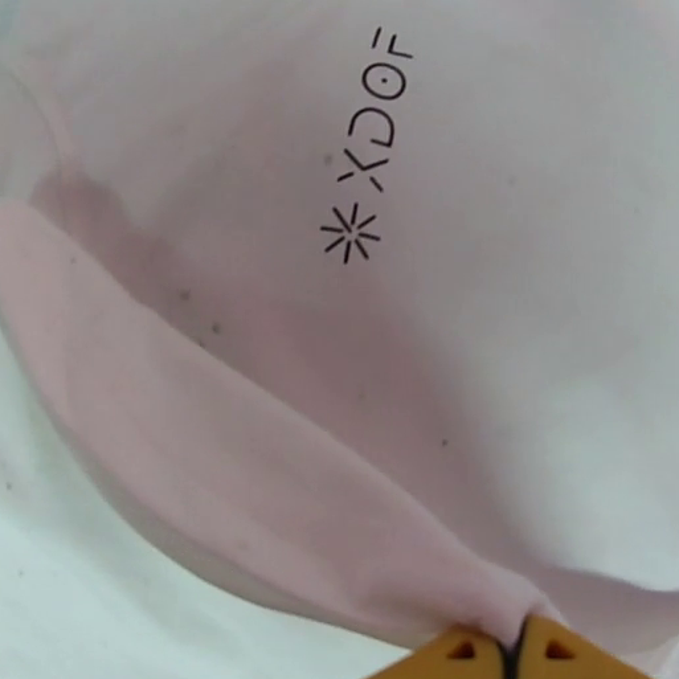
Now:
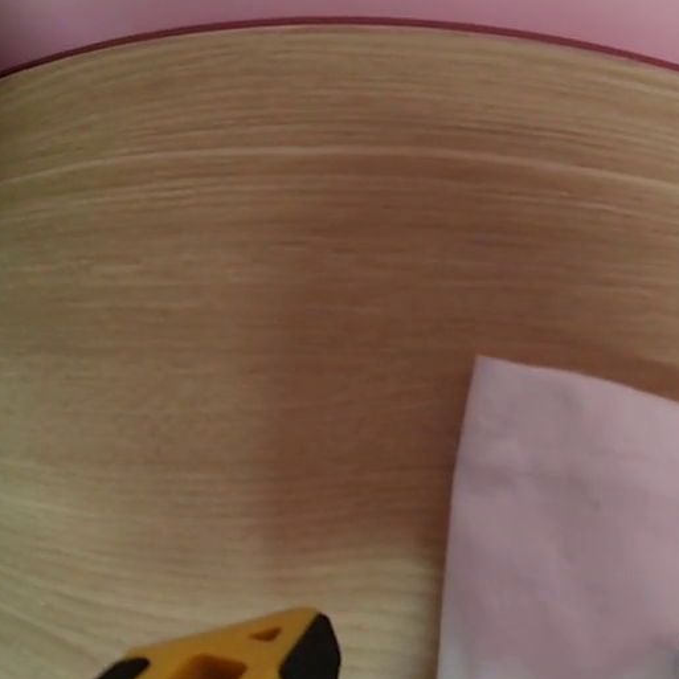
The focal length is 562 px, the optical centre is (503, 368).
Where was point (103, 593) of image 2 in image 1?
out of view
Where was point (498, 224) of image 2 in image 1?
out of view
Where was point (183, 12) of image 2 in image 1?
out of view
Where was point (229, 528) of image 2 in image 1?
out of view
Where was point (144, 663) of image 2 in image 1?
on the gripper
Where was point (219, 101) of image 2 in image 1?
out of view
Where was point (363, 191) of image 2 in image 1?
out of view
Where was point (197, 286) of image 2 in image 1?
out of view
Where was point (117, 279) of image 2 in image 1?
out of view
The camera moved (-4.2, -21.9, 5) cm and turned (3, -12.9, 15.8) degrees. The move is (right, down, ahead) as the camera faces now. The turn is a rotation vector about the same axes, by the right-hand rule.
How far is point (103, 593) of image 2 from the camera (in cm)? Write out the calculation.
Match in image 1: out of view, so can't triangulate
Estimated depth ≈ 10.3 cm
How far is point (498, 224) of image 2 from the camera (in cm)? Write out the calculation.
Match in image 1: out of view, so can't triangulate
Estimated depth ≈ 12.9 cm
